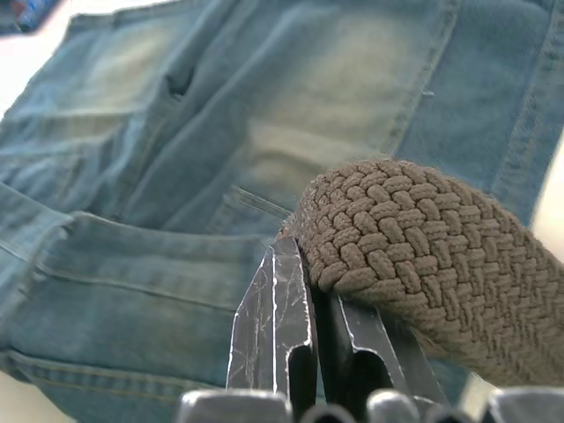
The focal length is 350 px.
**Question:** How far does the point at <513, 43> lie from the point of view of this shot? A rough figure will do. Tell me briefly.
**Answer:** The point at <513, 43> appears at a camera distance of 21 centimeters.

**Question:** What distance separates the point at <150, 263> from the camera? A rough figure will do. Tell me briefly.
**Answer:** The distance from the camera to the point at <150, 263> is 21 centimeters.

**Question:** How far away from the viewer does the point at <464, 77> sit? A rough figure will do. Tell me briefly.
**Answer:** From where the picture was taken, the point at <464, 77> is about 21 centimeters away.

